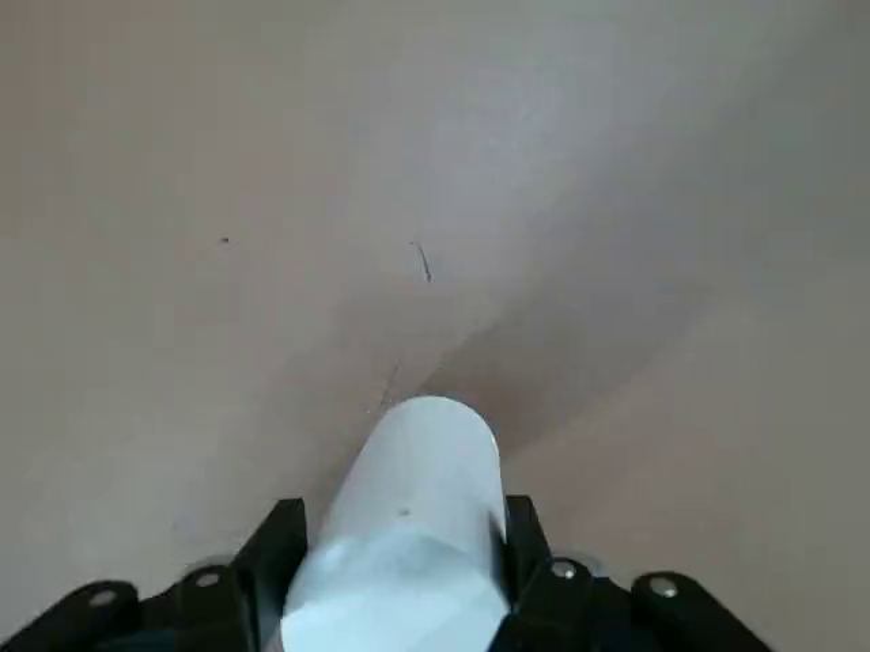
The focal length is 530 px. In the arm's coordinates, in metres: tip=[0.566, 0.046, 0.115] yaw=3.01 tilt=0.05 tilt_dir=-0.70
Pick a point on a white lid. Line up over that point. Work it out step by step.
White lid: pixel (407, 531)
Where the gripper would land: (408, 512)
Offset right in the image ≈ 0.003 m
Offset up in the image ≈ 0.014 m, after correcting for the viewing angle (in raw pixels, the point is below the landing spot)
Image right, in the arm's axes = (cos(yaw), sin(yaw)) = (cos(3.01), sin(3.01)) = (-0.991, 0.131)
Image up, in the arm's axes = (-sin(yaw), cos(yaw)) = (-0.131, -0.991)
Move = offset right × image right + offset up × image up = 0.003 × (-0.991, 0.131) + 0.014 × (-0.131, -0.991) = (-0.005, -0.013) m
New position = tip + move = (0.566, 0.046) + (-0.005, -0.013) = (0.561, 0.033) m
Length of the move = √((-0.005)² + (-0.013)²) = 0.014 m
Lined up already (within 0.02 m)? 0.014 < 0.02, so yes
